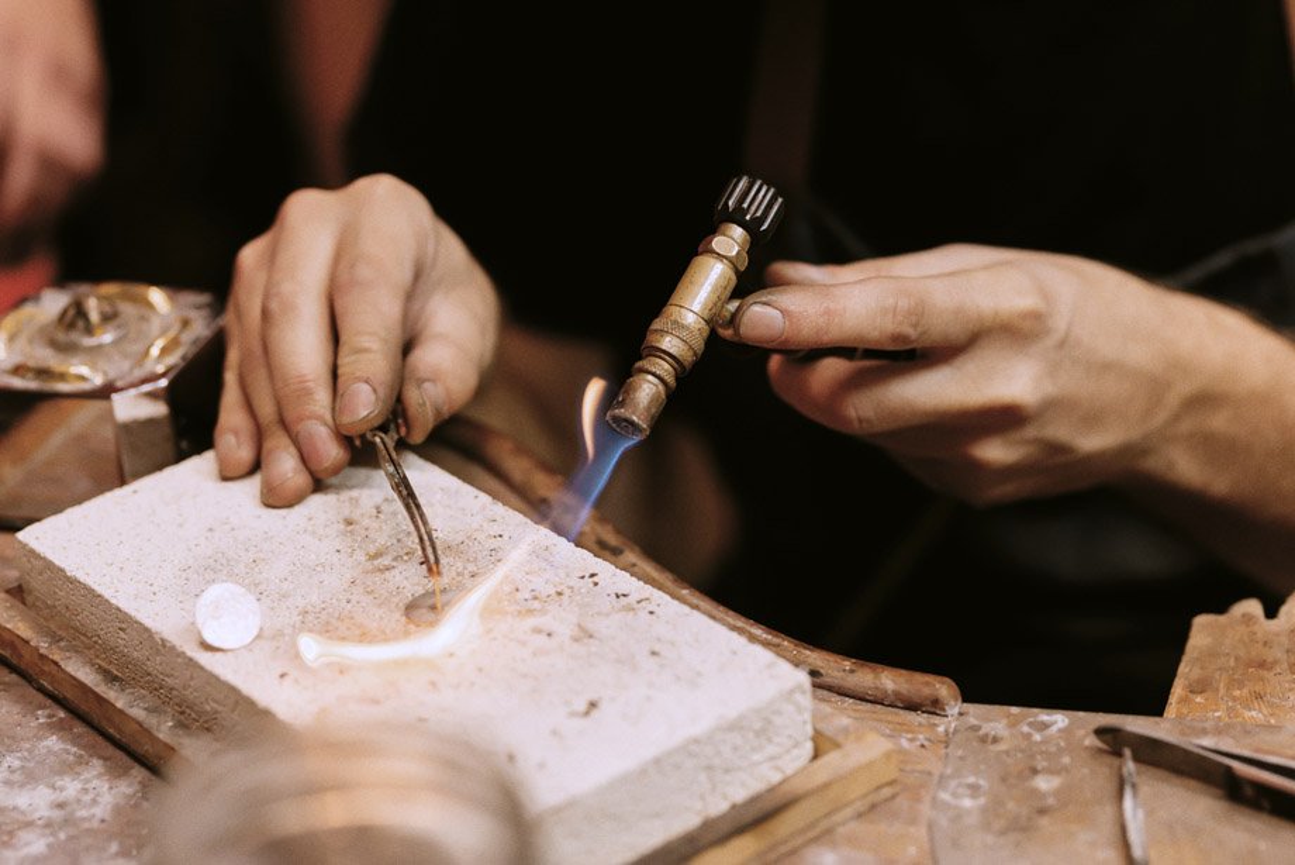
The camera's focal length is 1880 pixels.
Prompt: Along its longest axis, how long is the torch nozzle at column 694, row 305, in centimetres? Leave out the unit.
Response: 7.9

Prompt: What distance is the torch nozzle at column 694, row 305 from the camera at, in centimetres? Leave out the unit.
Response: 51.5

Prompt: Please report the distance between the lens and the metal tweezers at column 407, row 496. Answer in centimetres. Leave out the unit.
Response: 53.7

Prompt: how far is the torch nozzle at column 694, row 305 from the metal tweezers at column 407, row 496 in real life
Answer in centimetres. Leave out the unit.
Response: 10.0

